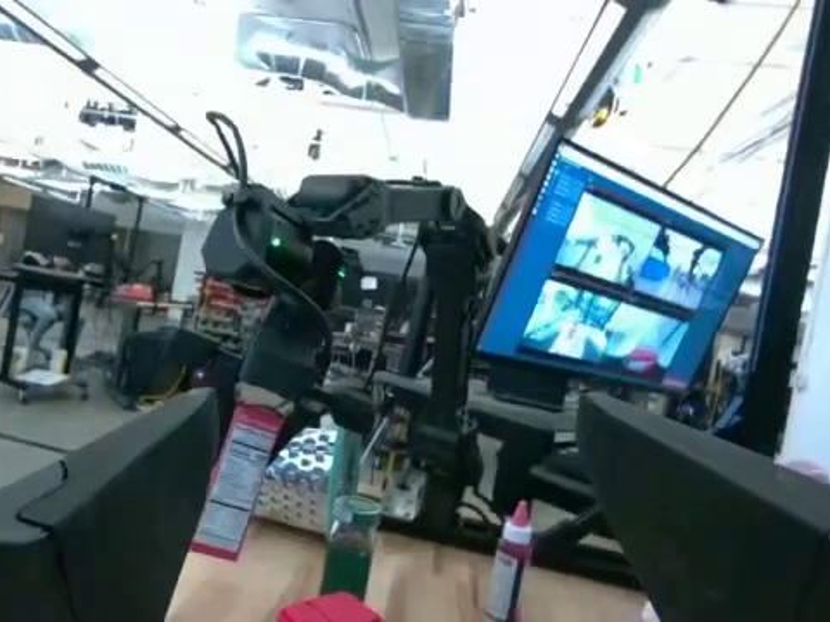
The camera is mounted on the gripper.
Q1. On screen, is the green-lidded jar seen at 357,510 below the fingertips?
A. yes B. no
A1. A.

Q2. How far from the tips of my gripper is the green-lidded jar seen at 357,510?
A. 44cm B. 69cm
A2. A.

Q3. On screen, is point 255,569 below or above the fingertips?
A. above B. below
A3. B.

